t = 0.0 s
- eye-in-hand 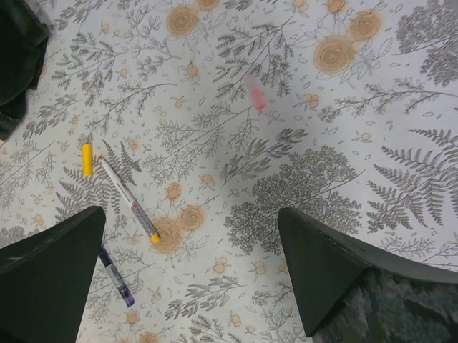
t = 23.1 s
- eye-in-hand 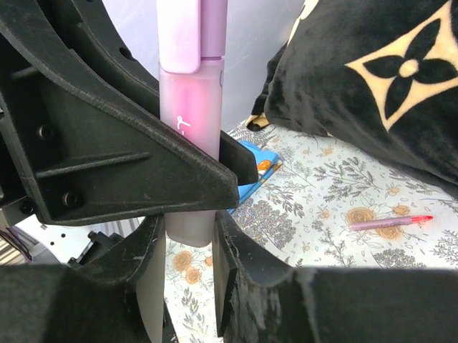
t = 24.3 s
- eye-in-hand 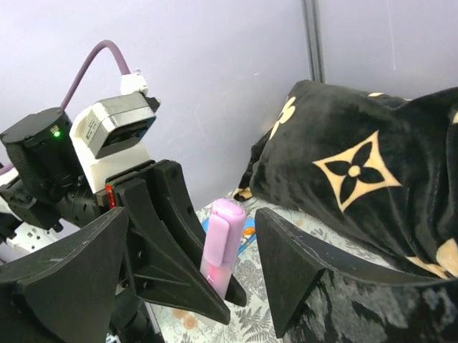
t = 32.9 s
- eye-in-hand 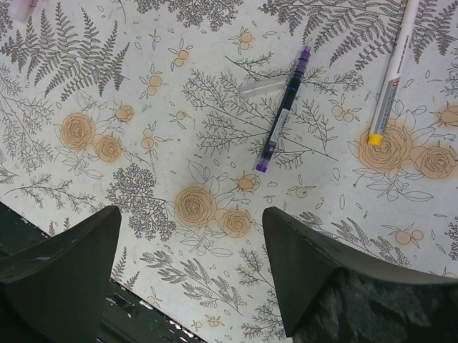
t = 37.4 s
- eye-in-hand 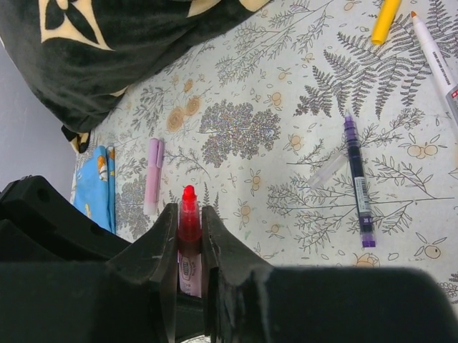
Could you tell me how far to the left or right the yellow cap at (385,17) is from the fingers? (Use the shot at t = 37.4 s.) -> right 168 millimeters
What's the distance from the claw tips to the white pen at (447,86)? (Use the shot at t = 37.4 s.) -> 218 millimeters
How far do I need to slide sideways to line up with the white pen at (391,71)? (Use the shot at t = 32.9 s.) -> right 161 millimeters
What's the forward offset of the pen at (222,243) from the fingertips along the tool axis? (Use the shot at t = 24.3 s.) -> 10 millimeters
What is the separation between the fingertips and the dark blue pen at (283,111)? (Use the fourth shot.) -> 160 millimeters
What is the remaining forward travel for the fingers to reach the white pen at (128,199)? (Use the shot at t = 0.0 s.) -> 144 millimeters
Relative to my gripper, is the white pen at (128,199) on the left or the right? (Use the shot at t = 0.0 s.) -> left
